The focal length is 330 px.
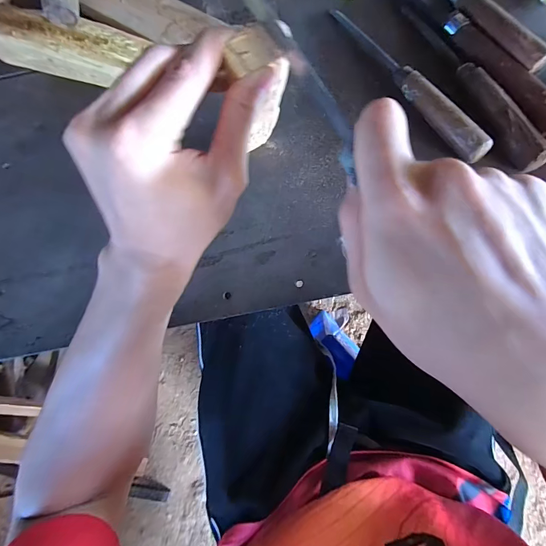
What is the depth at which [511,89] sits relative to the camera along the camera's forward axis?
0.285 meters

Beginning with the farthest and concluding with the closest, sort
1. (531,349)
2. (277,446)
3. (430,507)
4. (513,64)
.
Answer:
1. (277,446)
2. (430,507)
3. (513,64)
4. (531,349)

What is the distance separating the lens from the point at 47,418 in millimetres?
265

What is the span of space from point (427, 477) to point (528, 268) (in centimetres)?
37.5

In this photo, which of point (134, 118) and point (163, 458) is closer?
point (134, 118)

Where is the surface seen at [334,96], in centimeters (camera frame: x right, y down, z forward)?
(6.8, -19.3, 33.7)

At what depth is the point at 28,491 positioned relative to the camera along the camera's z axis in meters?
0.275

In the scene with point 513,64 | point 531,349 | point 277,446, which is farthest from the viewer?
point 277,446

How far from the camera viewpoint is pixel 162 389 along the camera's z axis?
3.517ft

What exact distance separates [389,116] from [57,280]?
356mm

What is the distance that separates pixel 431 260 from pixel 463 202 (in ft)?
0.080

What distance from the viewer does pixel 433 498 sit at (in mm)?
352

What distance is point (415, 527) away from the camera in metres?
0.293

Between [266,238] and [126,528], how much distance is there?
1057 millimetres

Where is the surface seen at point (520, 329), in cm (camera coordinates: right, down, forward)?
(8.3, 1.8, 10.4)

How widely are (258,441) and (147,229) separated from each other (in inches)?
13.37

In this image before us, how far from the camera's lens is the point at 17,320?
0.360 meters

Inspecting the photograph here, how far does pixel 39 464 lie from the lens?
0.271m

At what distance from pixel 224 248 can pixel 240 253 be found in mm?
17

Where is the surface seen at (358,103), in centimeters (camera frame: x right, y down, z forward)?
(9.2, -18.3, 33.0)

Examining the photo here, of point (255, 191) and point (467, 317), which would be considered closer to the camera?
point (467, 317)

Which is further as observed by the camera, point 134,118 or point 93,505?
point 93,505

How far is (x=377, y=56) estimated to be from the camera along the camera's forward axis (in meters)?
0.327
